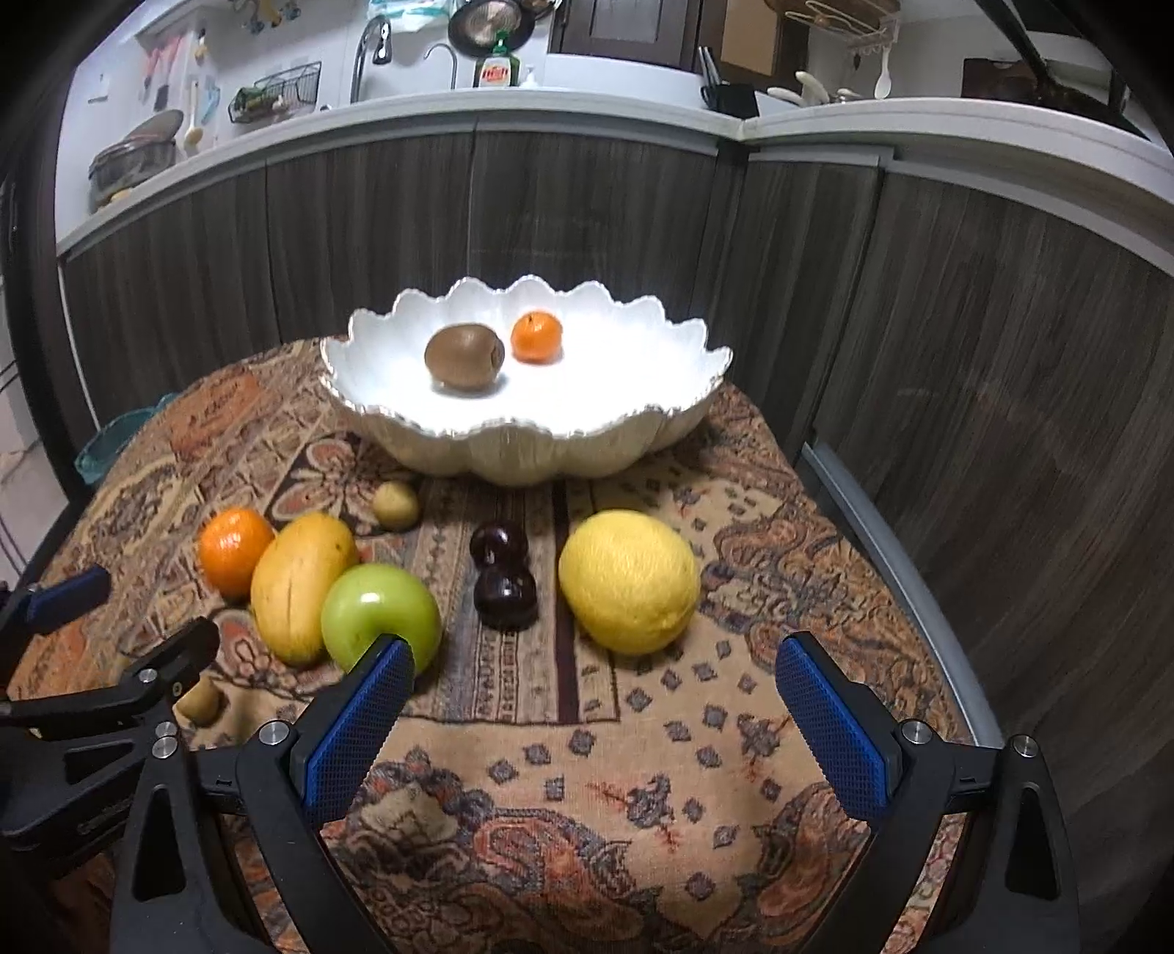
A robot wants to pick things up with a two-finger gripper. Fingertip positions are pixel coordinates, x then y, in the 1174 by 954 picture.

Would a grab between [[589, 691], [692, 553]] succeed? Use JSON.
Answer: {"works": true}

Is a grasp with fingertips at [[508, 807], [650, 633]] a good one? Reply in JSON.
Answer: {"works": false, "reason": "finger_hits_object"}

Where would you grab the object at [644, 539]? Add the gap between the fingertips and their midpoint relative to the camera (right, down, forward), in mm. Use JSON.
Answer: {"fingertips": [[526, 560], [727, 615]], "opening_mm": 89, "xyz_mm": [14, 35, 188]}

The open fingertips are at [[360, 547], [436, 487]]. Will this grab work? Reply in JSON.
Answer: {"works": true}

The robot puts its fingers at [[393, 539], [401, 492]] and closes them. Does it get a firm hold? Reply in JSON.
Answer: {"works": true}

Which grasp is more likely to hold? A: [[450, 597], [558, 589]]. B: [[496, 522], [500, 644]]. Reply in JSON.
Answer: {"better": "B", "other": "blocked"}

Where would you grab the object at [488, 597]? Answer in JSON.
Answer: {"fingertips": [[456, 653], [500, 511]]}

